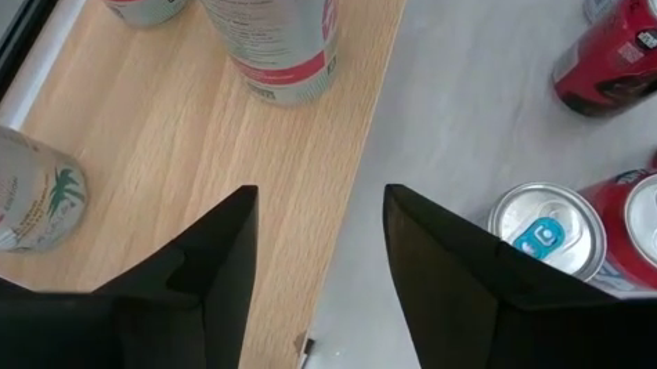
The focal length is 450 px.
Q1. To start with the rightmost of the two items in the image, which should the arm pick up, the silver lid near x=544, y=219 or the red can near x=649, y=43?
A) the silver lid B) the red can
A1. B

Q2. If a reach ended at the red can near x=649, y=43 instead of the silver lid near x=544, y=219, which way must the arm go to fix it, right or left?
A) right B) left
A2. B

